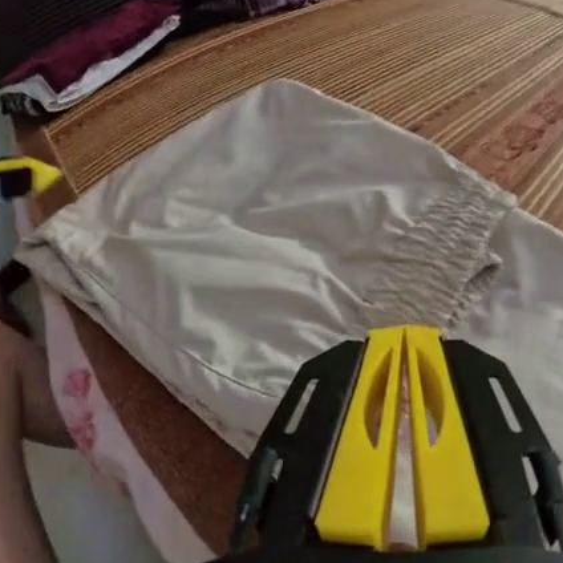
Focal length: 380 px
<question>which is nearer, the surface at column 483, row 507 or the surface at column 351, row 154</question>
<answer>I'd say the surface at column 483, row 507.</answer>
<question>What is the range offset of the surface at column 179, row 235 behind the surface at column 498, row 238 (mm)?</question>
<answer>It's 91 millimetres deeper.</answer>
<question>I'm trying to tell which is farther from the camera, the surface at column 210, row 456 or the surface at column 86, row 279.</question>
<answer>The farther one is the surface at column 86, row 279.</answer>
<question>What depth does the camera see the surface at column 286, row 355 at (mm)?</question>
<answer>The camera is 294 millimetres from the surface at column 286, row 355.</answer>
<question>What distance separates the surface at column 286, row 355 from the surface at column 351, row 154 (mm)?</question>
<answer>Approximately 229 millimetres.</answer>
